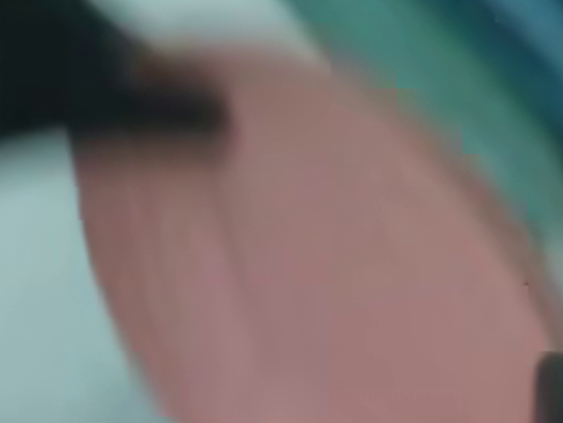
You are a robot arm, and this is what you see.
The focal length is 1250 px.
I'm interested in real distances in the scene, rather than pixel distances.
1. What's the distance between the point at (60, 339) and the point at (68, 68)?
~41.5 cm
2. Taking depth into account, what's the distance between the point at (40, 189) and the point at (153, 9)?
~14.9 cm
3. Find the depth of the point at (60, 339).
~76.4 cm
